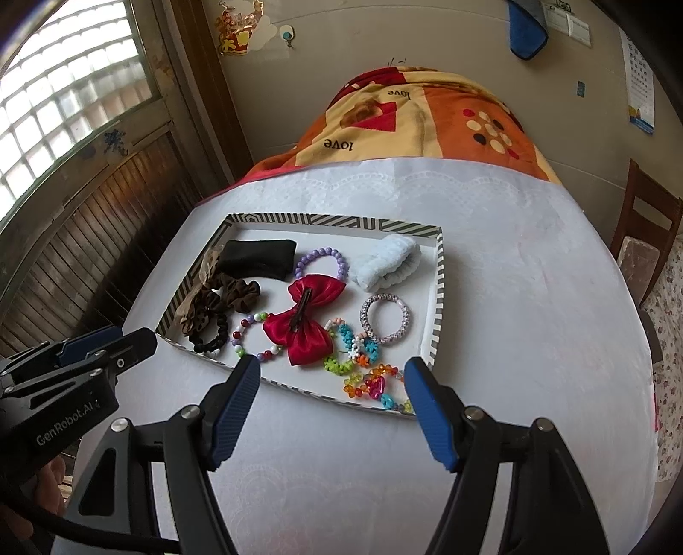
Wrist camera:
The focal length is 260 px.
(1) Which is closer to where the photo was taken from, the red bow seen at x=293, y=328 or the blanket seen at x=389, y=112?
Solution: the red bow
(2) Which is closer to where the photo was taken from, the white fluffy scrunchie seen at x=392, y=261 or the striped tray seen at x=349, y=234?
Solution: the white fluffy scrunchie
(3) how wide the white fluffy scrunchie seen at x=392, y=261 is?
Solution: 5.2 cm
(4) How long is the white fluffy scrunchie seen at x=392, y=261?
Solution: 8.2 cm
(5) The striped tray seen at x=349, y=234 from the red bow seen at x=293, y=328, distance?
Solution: 16.5 cm
